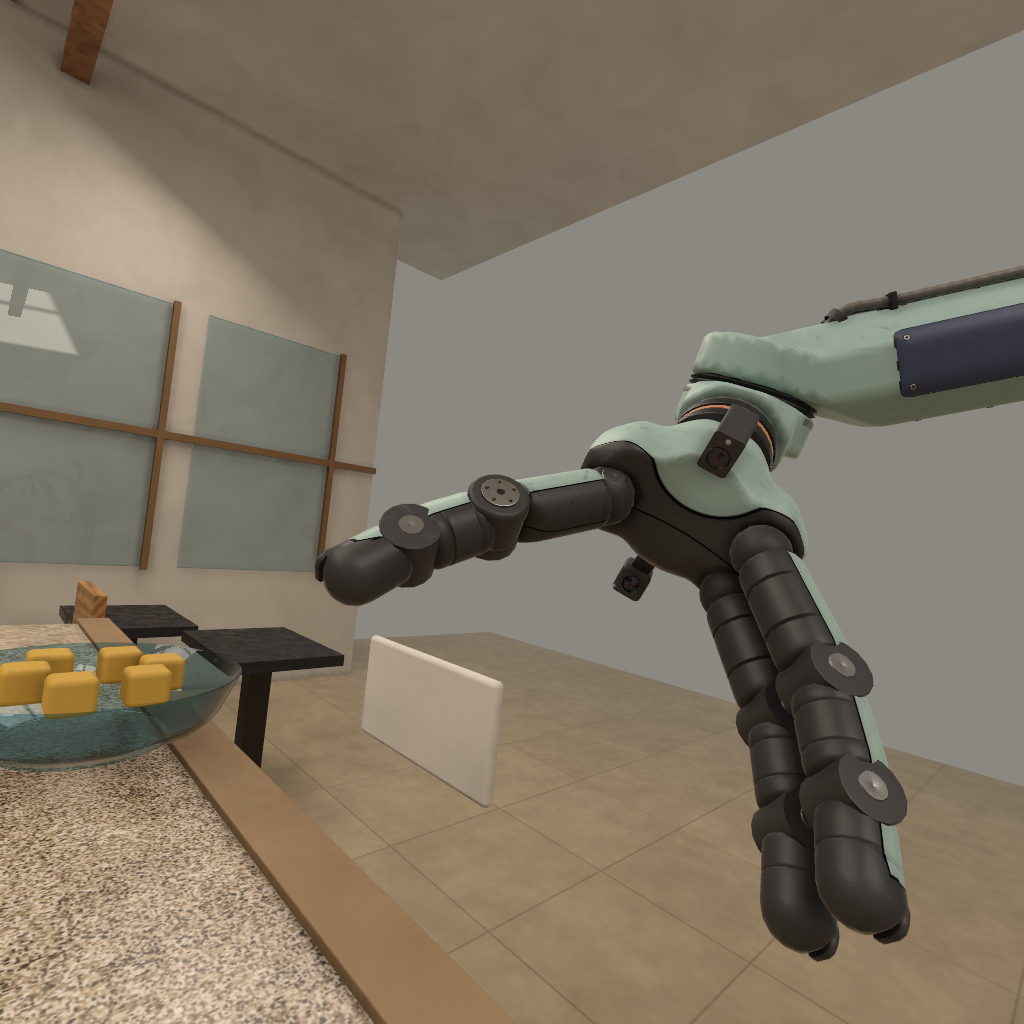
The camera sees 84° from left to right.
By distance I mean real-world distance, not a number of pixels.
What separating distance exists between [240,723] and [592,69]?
3.969m

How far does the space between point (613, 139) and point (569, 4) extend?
1004 millimetres

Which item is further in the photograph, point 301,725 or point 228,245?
point 228,245

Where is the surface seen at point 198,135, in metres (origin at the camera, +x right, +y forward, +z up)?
(-2.131, 3.867, 2.559)

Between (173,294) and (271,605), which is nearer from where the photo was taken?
(173,294)

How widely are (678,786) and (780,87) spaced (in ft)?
13.144

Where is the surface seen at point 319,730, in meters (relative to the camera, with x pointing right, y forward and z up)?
(-1.169, 3.455, -1.327)

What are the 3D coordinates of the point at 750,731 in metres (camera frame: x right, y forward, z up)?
(0.094, 0.223, -0.086)

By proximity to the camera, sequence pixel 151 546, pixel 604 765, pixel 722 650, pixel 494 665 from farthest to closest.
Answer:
pixel 494 665, pixel 151 546, pixel 604 765, pixel 722 650

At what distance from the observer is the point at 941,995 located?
1775 millimetres

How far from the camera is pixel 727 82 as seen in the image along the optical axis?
326.0 cm

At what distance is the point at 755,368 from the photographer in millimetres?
348

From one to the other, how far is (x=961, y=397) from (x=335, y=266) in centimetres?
493.8

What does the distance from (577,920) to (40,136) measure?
4.845 meters

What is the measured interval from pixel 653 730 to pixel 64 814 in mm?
4027

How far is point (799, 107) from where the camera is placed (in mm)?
3385

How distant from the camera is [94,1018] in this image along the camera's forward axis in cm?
36.6

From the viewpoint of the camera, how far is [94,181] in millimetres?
3487

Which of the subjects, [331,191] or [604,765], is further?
[331,191]

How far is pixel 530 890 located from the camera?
82.42 inches

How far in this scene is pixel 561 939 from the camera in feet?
6.076

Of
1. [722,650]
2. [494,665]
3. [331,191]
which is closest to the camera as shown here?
[722,650]

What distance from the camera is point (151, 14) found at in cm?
319.8
